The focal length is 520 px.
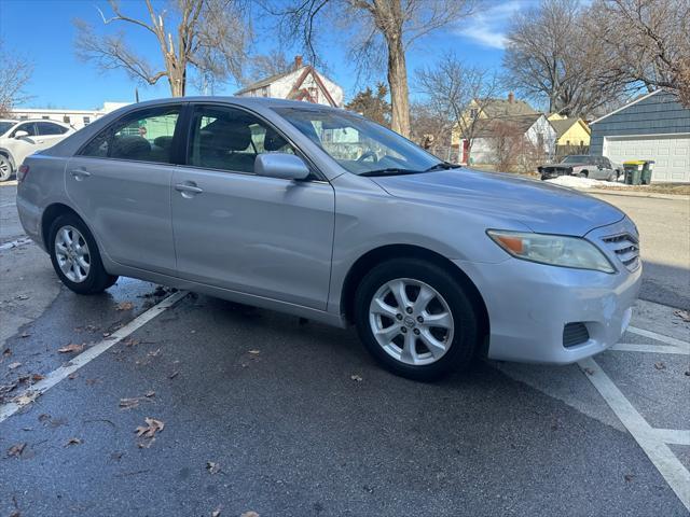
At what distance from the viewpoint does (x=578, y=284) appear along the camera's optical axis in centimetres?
264

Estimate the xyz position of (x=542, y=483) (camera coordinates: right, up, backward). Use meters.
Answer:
(0.87, -0.99, -2.28)

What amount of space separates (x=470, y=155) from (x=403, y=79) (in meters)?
27.3

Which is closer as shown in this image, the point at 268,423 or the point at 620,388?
the point at 268,423

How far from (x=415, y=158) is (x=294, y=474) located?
98.1 inches

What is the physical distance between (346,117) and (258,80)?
40.4m

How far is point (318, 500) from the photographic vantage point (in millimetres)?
2156

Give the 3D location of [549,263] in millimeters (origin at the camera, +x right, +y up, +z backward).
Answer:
(1045, -25, -2650)

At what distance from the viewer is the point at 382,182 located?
3129 millimetres

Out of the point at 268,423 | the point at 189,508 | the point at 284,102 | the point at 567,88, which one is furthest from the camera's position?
the point at 567,88

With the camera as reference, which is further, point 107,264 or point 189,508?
point 107,264

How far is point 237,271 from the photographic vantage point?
3.55m

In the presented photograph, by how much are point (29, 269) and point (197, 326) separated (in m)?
2.86

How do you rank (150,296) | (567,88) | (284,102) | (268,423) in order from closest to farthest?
(268,423)
(284,102)
(150,296)
(567,88)

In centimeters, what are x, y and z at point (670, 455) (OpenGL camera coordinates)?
(156, -95, -249)

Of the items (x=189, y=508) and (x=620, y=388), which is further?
(x=620, y=388)

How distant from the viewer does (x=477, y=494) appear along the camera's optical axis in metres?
2.20

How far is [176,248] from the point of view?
12.5 feet

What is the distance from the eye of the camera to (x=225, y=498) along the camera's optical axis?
215 centimetres

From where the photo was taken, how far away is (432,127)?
3647 centimetres

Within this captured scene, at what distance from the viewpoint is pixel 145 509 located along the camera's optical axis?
6.83 ft

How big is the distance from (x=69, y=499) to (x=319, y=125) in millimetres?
2660

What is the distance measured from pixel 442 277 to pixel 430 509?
3.91 ft
